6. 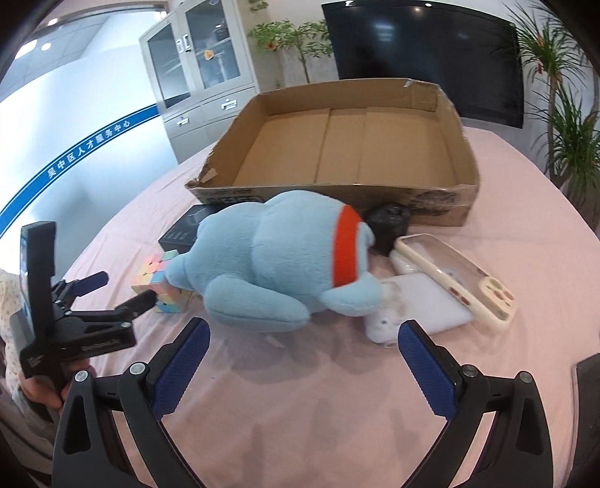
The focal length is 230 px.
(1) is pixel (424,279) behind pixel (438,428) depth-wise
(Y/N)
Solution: Y.
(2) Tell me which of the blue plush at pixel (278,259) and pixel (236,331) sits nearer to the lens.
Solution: The blue plush at pixel (278,259).
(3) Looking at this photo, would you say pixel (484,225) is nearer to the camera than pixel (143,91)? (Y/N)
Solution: Y.
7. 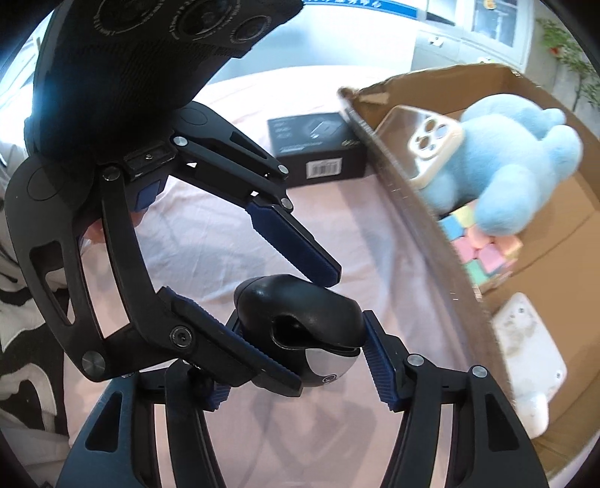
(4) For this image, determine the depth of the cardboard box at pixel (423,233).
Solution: 5.4 inches.
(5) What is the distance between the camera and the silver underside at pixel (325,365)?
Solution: 3.5 inches.
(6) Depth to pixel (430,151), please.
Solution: 5.1 inches.
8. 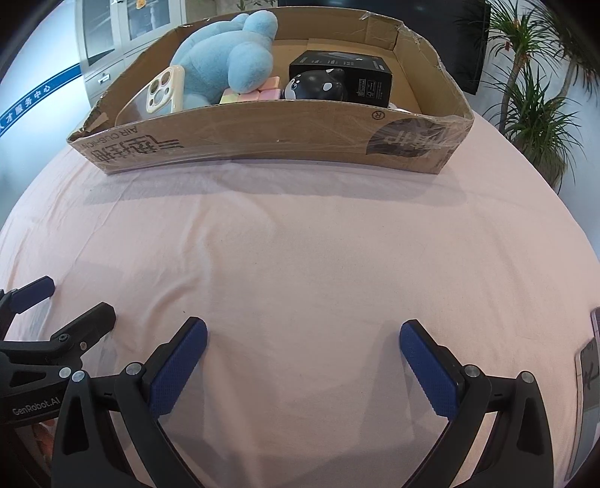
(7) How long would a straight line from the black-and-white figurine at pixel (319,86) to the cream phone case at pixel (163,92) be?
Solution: 6.1 inches.
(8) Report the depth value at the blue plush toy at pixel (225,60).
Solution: 6.1 inches.
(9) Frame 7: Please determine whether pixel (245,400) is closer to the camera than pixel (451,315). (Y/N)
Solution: Y.
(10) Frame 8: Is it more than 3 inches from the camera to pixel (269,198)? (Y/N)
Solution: Y.
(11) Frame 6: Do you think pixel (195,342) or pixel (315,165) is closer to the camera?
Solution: Pixel (195,342).
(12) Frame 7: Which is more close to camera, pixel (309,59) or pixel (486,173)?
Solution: Pixel (486,173).
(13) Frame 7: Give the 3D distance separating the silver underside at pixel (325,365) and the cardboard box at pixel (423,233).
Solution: 4.1 inches.
